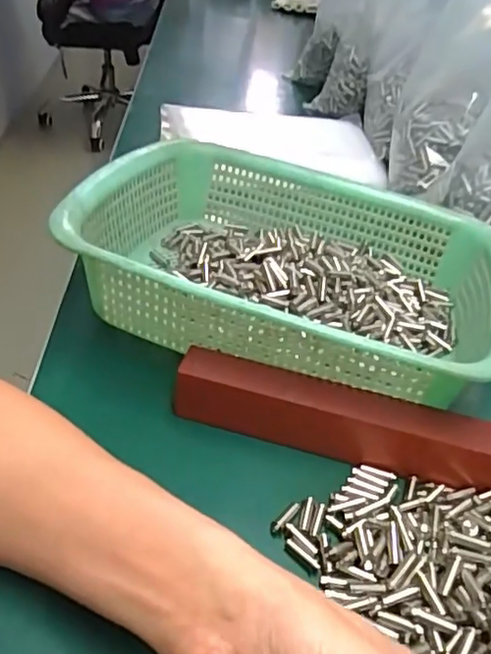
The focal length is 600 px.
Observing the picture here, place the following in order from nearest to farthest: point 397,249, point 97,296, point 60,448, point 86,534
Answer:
point 86,534
point 60,448
point 97,296
point 397,249

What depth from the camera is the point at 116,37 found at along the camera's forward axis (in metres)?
2.374

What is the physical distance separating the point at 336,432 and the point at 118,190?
236 mm

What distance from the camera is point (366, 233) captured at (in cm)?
50.7

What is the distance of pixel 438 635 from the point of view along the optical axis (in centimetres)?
27.0

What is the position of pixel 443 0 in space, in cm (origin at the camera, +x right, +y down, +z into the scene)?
(21.1, -34.9, 63.3)

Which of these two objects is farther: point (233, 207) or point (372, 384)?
point (233, 207)

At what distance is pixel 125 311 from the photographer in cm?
38.3

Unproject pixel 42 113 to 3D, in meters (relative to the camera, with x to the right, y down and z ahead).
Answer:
(-0.875, -0.923, 2.615)

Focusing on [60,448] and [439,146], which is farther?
[439,146]

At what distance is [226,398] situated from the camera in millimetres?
351

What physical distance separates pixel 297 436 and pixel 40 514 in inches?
6.08

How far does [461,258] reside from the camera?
483mm

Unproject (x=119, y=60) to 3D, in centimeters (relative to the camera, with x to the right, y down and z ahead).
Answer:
(-51.2, -108.3, 244.9)

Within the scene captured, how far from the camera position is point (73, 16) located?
2.322 metres

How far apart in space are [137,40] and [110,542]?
248.1cm

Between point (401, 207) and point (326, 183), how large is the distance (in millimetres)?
67

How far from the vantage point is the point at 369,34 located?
2.522 ft

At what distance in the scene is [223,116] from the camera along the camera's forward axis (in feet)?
2.316

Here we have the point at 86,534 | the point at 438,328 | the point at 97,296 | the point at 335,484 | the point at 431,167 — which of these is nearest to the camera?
the point at 86,534

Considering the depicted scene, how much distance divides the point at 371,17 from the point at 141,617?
0.755 meters

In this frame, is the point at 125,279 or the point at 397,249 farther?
the point at 397,249

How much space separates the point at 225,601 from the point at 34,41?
2695mm
